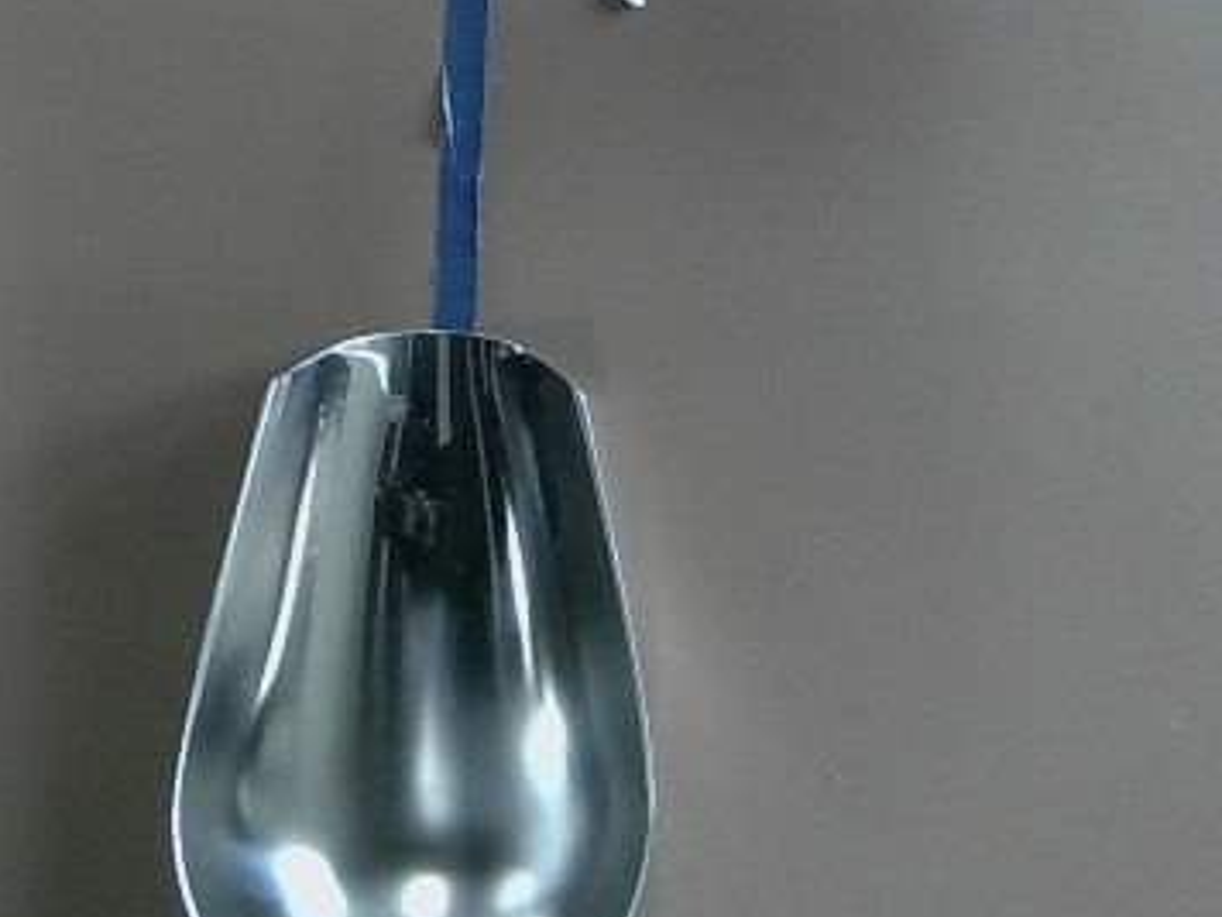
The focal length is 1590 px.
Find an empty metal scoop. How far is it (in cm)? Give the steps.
Location: (417, 743)
Edge pixels: (190, 704), (643, 704)
Size in pixels = 643 − 190 = 453 px
Physical size ≈ 9.4 cm
Distance from the camera = focal length × physical size ÷ size in pixels = 1590 × 9.4 ÷ 453 = 33.0 cm
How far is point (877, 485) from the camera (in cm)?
35.5
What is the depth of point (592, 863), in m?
0.323
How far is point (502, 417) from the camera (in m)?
0.350
